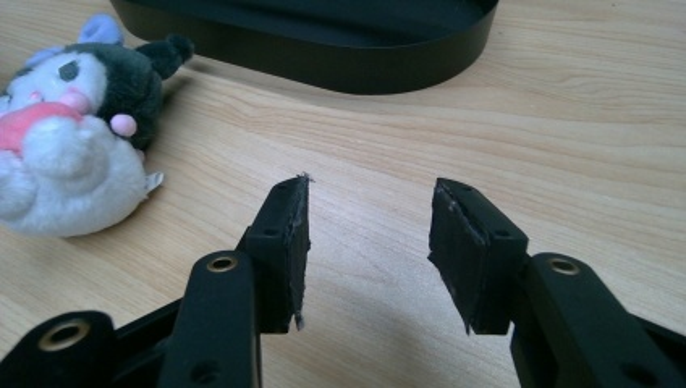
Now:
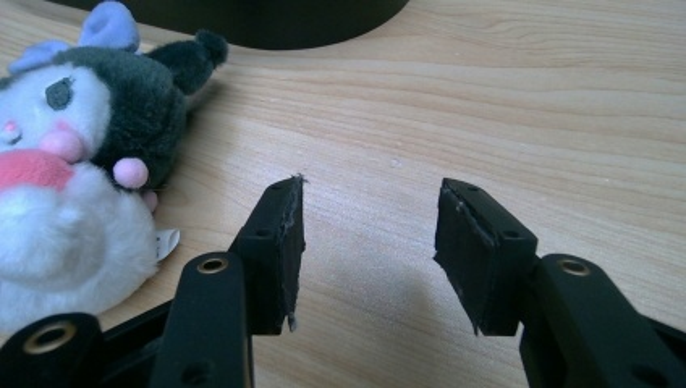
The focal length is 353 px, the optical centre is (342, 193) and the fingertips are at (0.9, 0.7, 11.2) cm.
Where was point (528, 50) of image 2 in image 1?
[602, 105]
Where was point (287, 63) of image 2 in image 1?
[370, 107]
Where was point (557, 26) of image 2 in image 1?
[629, 83]
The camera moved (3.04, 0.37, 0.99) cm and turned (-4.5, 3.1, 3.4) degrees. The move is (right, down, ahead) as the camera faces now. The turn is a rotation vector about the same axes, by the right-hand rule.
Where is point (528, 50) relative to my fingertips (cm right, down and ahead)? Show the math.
Same point in image 1: (602, 105)
Lens distortion: small
Without the rotation = (602, 105) rotated by (4.5, -3.1, -3.4) degrees = (573, 64)
Shift in x = 573 − 528 = 45 px
Pixels from centre = 573 − 342 = 231 px
Depth = (focal length × move right − pixels from centre × move ahead) / shift = (353 × 3.04 − 231 × 0.99) / 45 = (1073.12 − 228.69) / 45 = 844.43 / 45 = 18.8 cm
Right of the camera = (x − centre x) × depth / focal length = (528 − 342) × 18.8 / 353 = 9.9 cm
Down from the camera = (y − centre y) × depth / focal length = (50 − 193) × 18.8 / 353 = -7.6 cm
From the fingertips = (right, down, depth) − fingertips = (9.9, -7.6, 18.8) − (0.9, 0.7, 11.2) = (9.0, -8.3, 7.6) cm
If I closed now, would that point be between the fingertips? no
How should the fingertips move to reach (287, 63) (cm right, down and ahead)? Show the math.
Same point in image 1: (370, 107)
Lens distortion: small
Without the rotation = (370, 107) rotated by (4.5, -3.1, -3.4) degrees = (345, 76)
Shift in x = 345 − 287 = 58 px
Pixels from centre = 345 − 342 = 3 px
Depth = (focal length × move right − pixels from centre × move ahead) / shift = (353 × 3.04 − 3 × 0.99) / 58 = (1073.12 − 2.97) / 58 = 1070.15 / 58 = 18.5 cm
Right of the camera = (x − centre x) × depth / focal length = (287 − 342) × 18.5 / 353 = -2.9 cm
Down from the camera = (y − centre y) × depth / focal length = (63 − 193) × 18.5 / 353 = -6.8 cm
From the fingertips = (right, down, depth) − fingertips = (-2.9, -6.8, 18.5) − (0.9, 0.7, 11.2) = (-3.8, -7.5, 7.3) cm
If I closed now, would that point be between the fingertips? no
